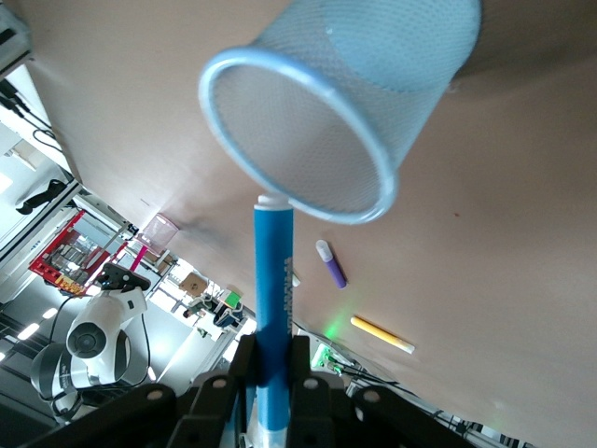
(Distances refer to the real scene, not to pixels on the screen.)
Q: Please estimate how far the point at (56, 97) lies from the point at (456, 369). Use a full sentence.
A: The segment joining the point at (56, 97) and the point at (456, 369) has a length of 87.4 cm.
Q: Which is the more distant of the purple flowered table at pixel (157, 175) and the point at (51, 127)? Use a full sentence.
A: The camera can't see the purple flowered table from here.
Q: What's the straight distance from the point at (147, 433) over to the point at (97, 333)? Use a full sentence.
A: The point at (147, 433) and the point at (97, 333) sit about 64.4 cm from each other.
